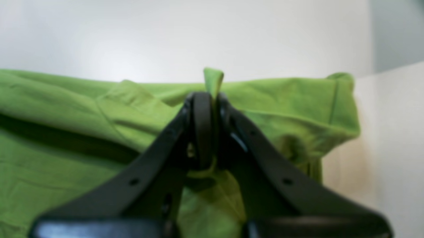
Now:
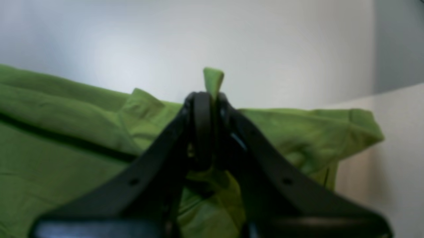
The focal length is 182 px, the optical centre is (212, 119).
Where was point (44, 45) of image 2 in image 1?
[39, 38]
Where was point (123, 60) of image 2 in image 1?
[118, 48]
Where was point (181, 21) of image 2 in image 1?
[174, 8]
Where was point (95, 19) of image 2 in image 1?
[89, 11]
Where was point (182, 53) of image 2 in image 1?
[176, 38]
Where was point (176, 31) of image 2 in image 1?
[169, 19]
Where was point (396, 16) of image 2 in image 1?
out of view
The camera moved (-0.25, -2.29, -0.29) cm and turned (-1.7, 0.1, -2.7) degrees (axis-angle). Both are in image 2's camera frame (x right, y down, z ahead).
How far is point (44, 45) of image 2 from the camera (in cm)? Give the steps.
Same point in image 1: (39, 38)
Lens distortion: small
With the camera's turn undone = (39, 38) rotated by (1.7, -0.1, 2.7) degrees = (40, 23)
Disparity in y = 23 - 45 = -22 px
Pixels from centre = 23 - 119 = -96 px
Depth = (focal length · move down - pixels from centre · move ahead) / disparity = (182 · (-2.29) - (-96) · (-0.29)) / (-22) = (-416.78 - 27.84) / (-22) = -444.62 / (-22) = 20.2 cm
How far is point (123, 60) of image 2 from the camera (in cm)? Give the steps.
Same point in image 1: (118, 48)
Lens distortion: small
With the camera's turn undone = (118, 48) rotated by (1.7, -0.1, 2.7) degrees = (120, 37)
Disparity in y = 37 - 60 = -23 px
Pixels from centre = 37 - 119 = -82 px
Depth = (focal length · move down - pixels from centre · move ahead) / disparity = (182 · (-2.29) - (-82) · (-0.29)) / (-23) = (-416.78 - 23.78) / (-23) = -440.56 / (-23) = 19.2 cm
